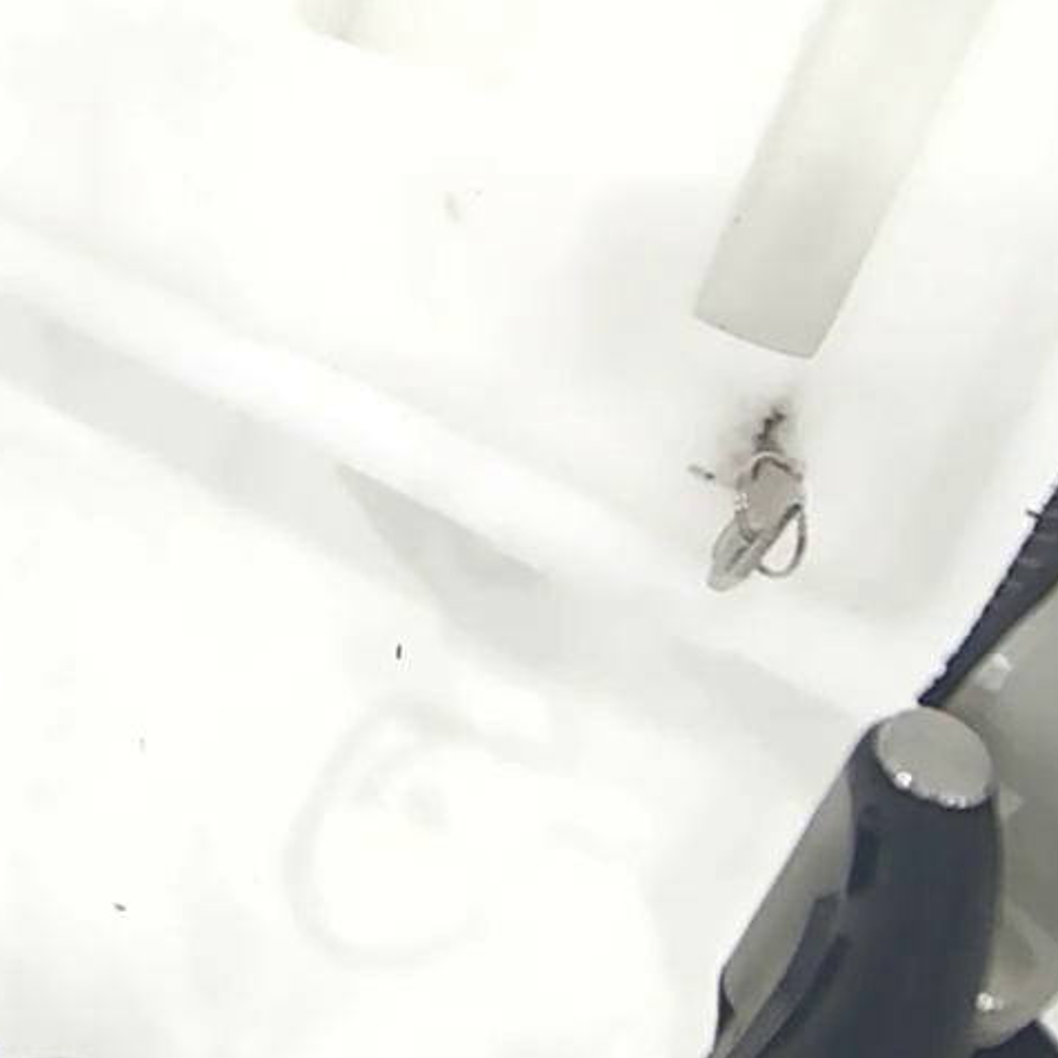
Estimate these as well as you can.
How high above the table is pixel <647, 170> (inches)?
About 1.2 inches
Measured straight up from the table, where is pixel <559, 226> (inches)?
About 1.2 inches
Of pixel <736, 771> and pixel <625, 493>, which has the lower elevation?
Pixel <736, 771>
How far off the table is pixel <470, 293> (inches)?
About 1.3 inches
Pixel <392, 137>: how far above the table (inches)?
About 1.2 inches
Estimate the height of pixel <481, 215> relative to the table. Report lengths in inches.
About 1.2 inches
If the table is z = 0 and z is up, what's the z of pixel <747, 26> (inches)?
About 1.2 inches
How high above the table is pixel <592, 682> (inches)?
About 0.0 inches
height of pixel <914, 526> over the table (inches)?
About 1.5 inches
